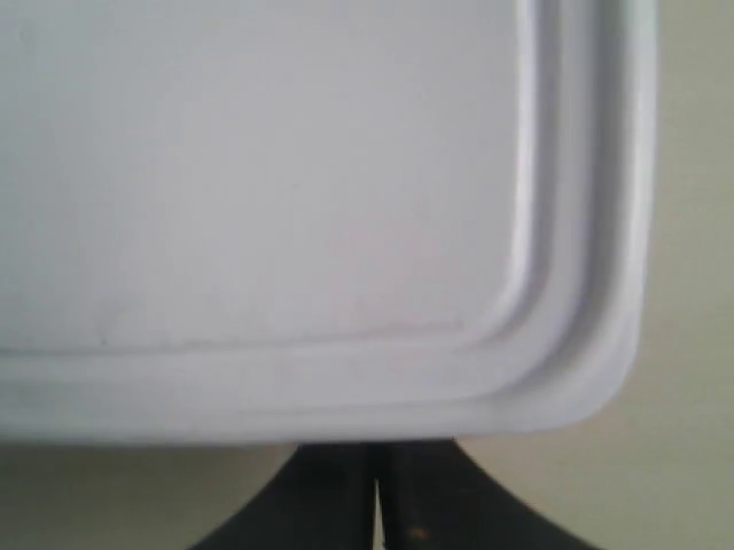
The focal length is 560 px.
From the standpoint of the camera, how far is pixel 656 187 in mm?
133

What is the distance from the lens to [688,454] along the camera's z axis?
135 millimetres

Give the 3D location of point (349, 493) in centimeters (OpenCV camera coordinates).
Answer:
(-0.2, 3.1, 7.3)

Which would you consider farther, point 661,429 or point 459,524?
point 661,429

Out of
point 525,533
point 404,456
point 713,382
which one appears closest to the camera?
point 525,533

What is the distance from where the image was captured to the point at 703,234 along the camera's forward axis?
0.433 feet

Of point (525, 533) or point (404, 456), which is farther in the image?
point (404, 456)

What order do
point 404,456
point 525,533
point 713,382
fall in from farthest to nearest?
point 713,382, point 404,456, point 525,533

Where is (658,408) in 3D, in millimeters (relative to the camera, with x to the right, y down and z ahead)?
(70, 37, 136)

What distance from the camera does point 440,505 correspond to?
6.9cm

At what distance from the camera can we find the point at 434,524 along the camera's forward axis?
0.065 metres

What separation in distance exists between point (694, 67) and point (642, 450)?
9.1 centimetres

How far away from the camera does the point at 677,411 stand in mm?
135

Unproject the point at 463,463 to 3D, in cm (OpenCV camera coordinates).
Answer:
(1.4, 3.0, 8.1)

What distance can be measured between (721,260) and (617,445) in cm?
5.0

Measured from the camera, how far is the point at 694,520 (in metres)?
0.135

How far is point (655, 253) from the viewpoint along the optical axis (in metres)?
0.134

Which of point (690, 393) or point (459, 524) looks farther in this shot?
point (690, 393)

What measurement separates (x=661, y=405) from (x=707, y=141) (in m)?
0.062

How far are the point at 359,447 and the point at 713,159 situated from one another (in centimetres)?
10.5

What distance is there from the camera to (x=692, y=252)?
0.133m

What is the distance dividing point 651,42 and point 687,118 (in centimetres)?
1.9

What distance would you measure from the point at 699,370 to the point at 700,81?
0.219 ft
